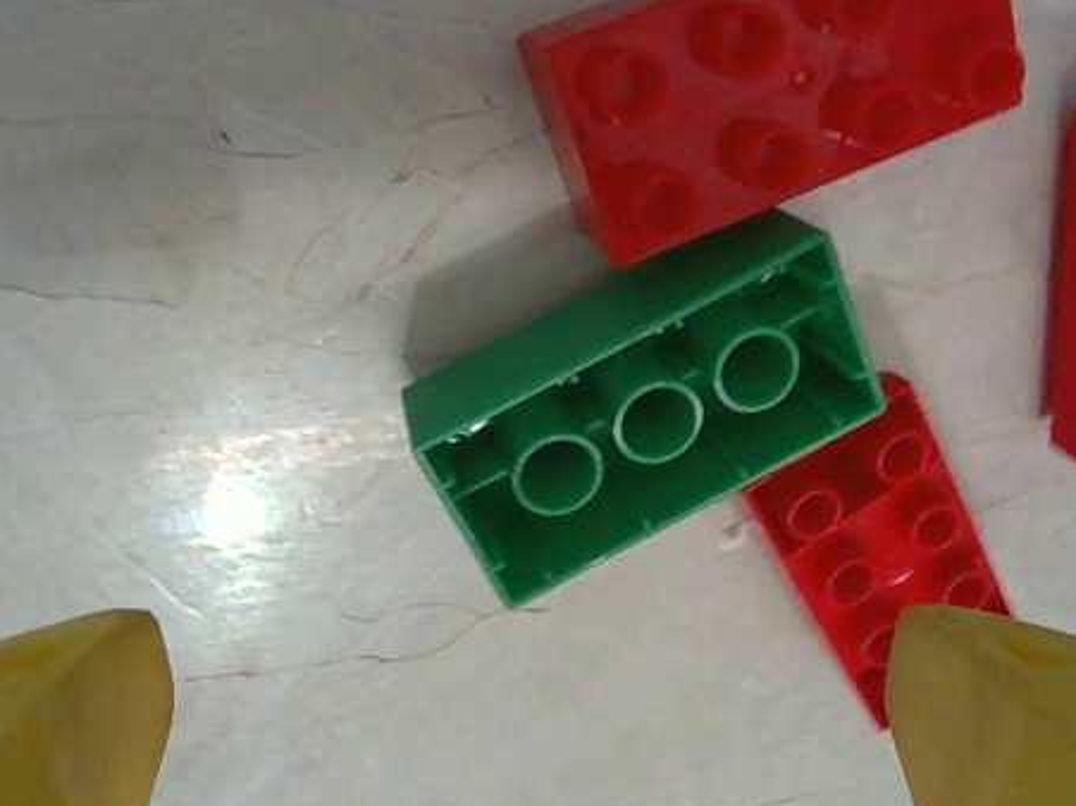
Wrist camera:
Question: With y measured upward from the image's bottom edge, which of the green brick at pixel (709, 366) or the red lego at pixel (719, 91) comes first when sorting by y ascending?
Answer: the green brick

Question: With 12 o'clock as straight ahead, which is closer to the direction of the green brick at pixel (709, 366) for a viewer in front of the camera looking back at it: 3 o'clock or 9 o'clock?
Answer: 9 o'clock

